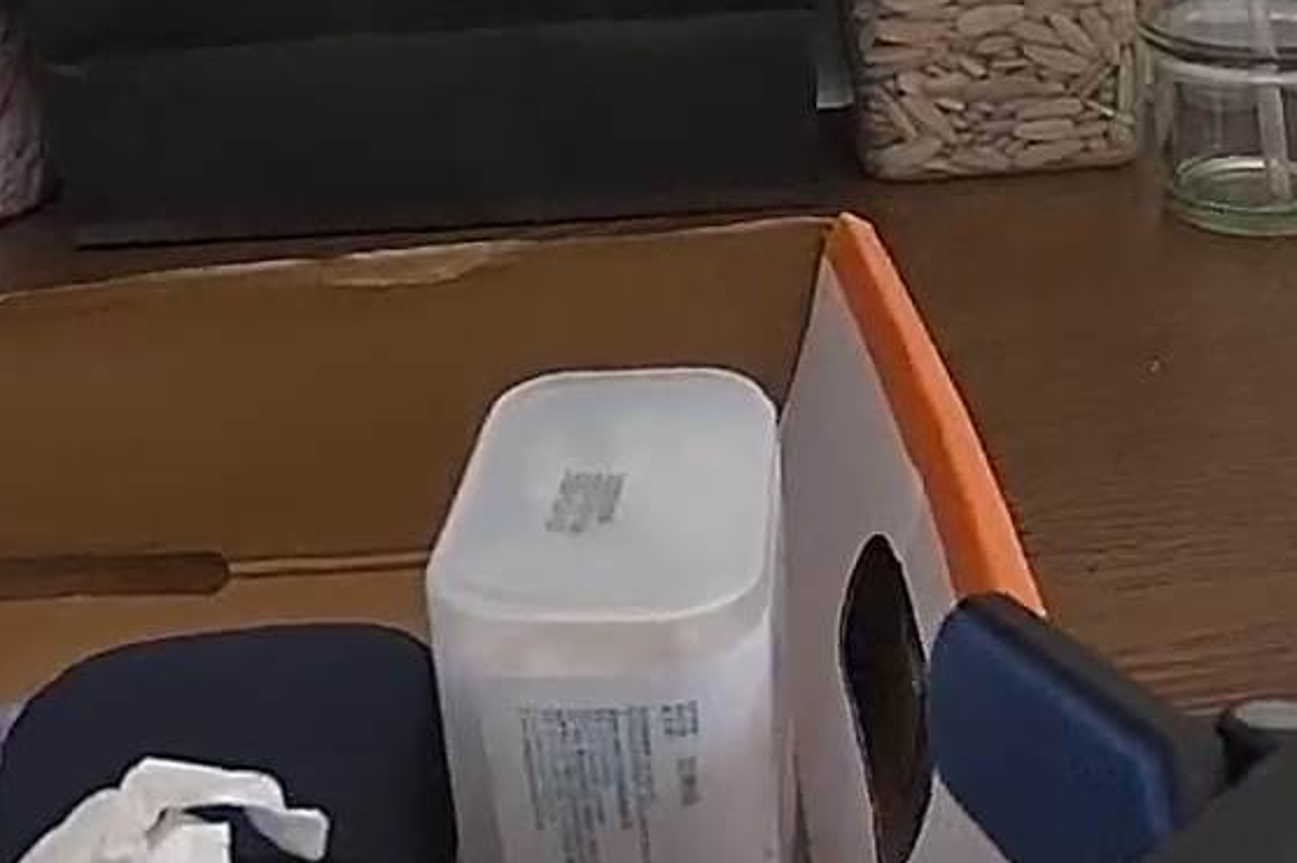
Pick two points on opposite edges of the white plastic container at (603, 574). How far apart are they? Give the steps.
Real size ≈ 4.0 cm
Edge pixels: (447, 730), (778, 721)
Apparent size = √((778 − 447)² + (730 − 721)²) = 331 px
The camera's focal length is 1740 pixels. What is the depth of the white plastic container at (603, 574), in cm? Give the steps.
Depth = focal length × real size / apparent size = 1740 × 4.0 / 331 = 21.0 cm
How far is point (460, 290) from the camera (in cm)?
33.8
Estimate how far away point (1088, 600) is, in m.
0.32
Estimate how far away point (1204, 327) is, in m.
0.42
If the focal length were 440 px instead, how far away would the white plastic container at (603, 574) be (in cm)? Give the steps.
Depth = focal length × real size / apparent size = 440 × 4.0 / 331 = 5.3 cm
